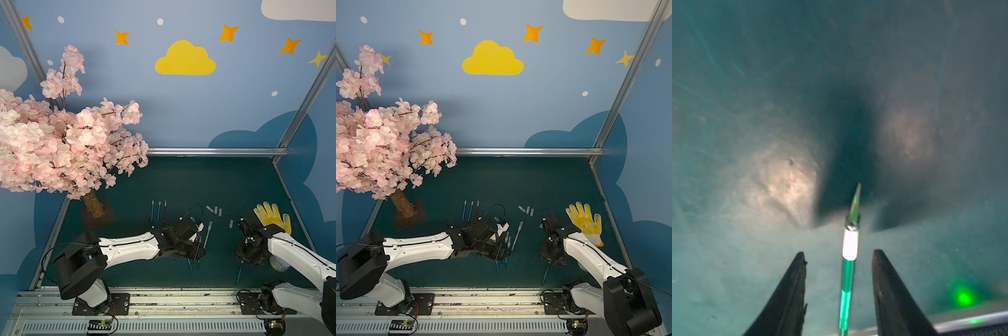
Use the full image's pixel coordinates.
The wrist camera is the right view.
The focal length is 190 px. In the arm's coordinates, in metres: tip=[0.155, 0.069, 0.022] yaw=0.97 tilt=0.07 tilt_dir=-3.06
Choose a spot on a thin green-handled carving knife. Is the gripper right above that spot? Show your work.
Thin green-handled carving knife: pixel (847, 273)
Going straight down, the gripper lands at: (837, 237)
Error right in the picture ~ 0.006 m
Error up in the picture ~ -0.026 m
Picture right, in the arm's axes = (cos(yaw), sin(yaw)) = (cos(0.97), sin(0.97)) = (0.565, 0.825)
Picture up, in the arm's axes = (-sin(yaw), cos(yaw)) = (-0.825, 0.565)
Move = error right * picture right + error up * picture up = 0.006 * (0.565, 0.825) + (-0.026) * (-0.825, 0.565) = (0.025, -0.010) m
Goal = tip + move = (0.155, 0.069) + (0.025, -0.010) = (0.180, 0.059) m
Distance to move = sqrt(0.025**2 + (-0.010)**2) = 0.027 m
Lined up (within 0.02 m)? 0.027 >= 0.02, so no
